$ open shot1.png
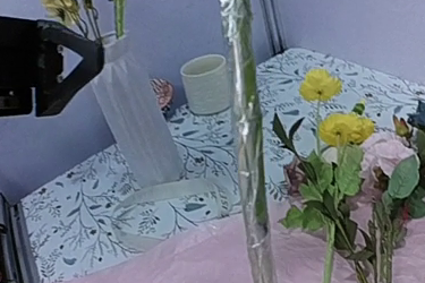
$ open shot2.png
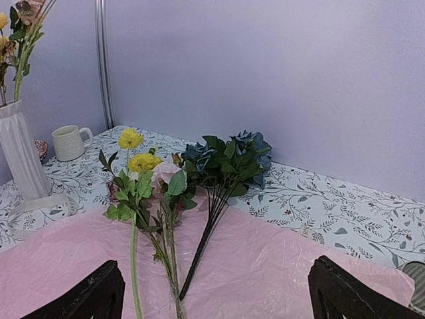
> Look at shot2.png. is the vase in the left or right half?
left
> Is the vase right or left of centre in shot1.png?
left
